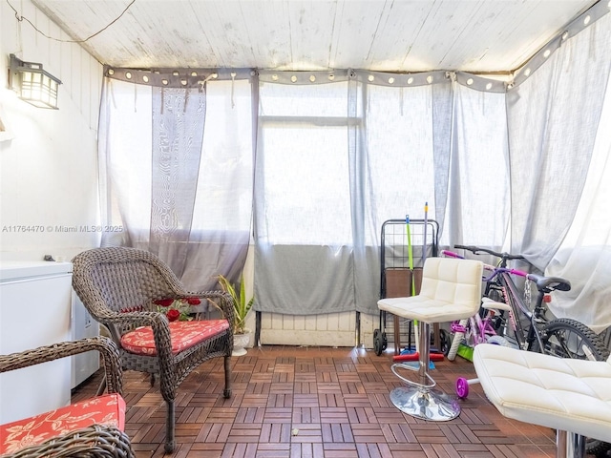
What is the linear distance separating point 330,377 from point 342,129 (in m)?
2.08

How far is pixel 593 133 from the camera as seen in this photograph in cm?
173

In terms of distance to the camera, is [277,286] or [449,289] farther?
[277,286]

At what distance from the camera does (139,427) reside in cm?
154

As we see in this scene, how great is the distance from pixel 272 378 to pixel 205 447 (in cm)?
70

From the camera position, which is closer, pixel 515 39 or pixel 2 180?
pixel 2 180

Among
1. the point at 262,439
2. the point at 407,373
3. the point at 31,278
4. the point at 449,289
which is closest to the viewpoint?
the point at 31,278

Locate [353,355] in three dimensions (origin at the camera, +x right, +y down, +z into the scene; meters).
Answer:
(0.42, 1.11, 2.44)

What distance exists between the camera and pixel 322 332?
2.59 m

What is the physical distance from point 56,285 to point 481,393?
2593mm

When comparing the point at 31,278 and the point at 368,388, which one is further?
the point at 368,388

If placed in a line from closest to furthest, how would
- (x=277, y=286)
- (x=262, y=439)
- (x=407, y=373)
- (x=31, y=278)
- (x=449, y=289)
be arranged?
(x=31, y=278)
(x=262, y=439)
(x=449, y=289)
(x=407, y=373)
(x=277, y=286)

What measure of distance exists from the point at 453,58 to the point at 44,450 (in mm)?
3194

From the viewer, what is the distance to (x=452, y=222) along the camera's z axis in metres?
2.53

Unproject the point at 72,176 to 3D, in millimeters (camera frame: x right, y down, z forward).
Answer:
(-1774, -403, 2107)

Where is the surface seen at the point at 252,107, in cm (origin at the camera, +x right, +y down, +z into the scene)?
(-48, -109, 249)

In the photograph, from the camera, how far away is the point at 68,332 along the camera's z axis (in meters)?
1.38

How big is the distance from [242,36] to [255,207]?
134cm

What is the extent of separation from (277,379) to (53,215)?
1.95m

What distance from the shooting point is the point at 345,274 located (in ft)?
8.32

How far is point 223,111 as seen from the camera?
2.50 metres

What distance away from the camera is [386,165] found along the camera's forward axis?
2.52m

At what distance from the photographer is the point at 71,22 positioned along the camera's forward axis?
6.47 ft
